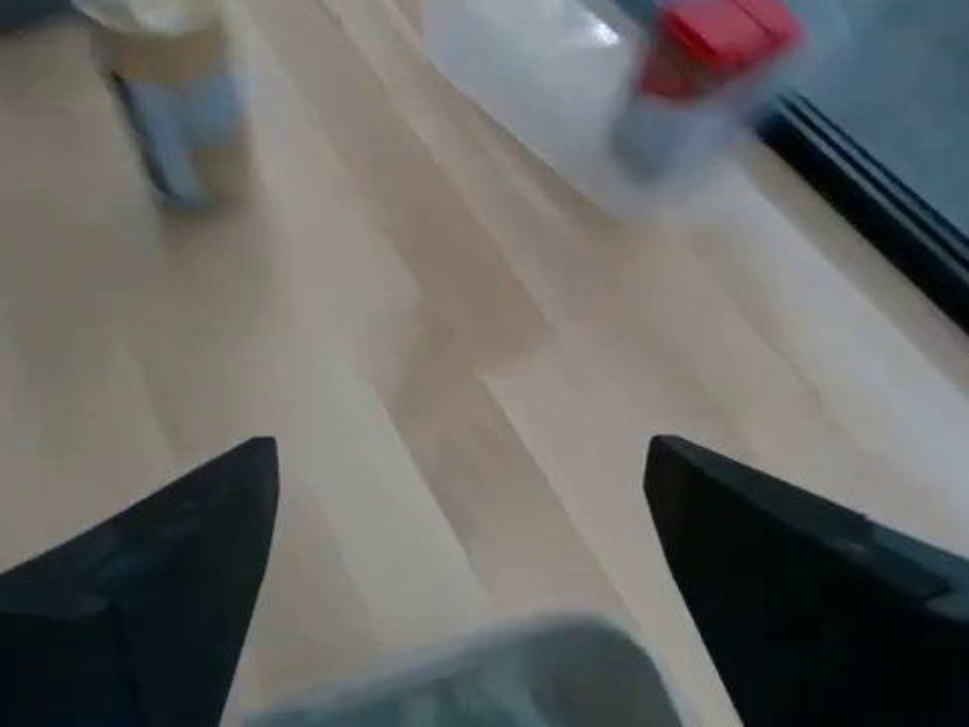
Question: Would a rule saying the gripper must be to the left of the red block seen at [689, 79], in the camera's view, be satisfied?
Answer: yes

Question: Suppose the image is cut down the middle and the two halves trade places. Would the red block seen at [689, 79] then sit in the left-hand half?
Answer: yes

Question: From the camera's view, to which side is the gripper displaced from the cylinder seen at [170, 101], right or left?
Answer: right

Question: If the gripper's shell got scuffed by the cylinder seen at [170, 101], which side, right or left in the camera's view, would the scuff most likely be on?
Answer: left

